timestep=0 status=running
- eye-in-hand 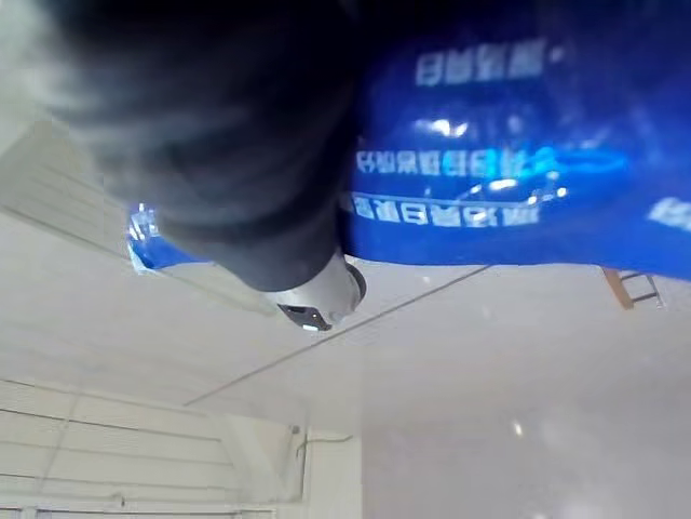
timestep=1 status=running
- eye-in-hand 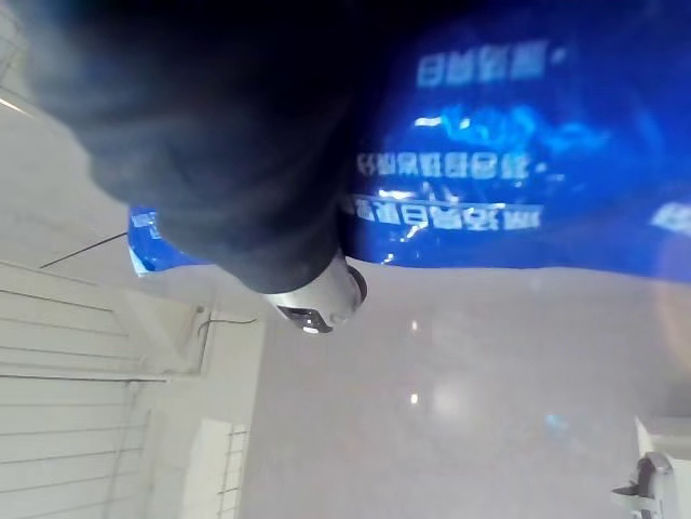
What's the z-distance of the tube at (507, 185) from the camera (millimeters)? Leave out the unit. 64
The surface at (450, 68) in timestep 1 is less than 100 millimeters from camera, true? yes
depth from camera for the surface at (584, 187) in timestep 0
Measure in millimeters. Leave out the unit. 54
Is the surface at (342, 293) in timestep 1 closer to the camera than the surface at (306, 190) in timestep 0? no
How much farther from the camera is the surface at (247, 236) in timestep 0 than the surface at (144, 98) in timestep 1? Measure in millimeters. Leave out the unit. 23
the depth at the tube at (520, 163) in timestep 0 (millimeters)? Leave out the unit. 56
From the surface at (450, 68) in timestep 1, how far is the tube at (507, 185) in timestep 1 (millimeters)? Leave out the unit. 25
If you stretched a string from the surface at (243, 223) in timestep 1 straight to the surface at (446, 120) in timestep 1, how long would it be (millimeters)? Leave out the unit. 45
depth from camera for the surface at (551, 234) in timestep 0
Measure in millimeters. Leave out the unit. 64
